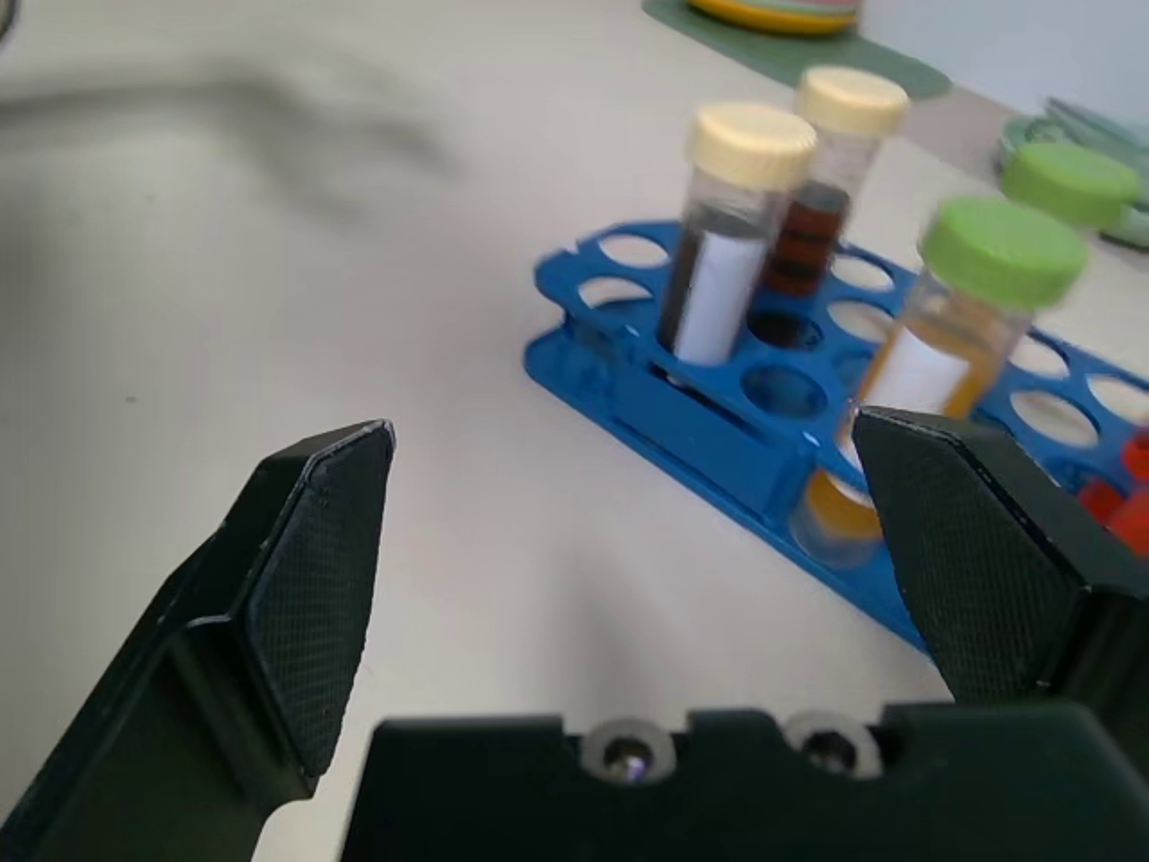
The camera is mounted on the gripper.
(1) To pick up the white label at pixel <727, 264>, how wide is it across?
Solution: about 1.9cm
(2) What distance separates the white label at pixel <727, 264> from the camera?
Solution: about 20.7cm
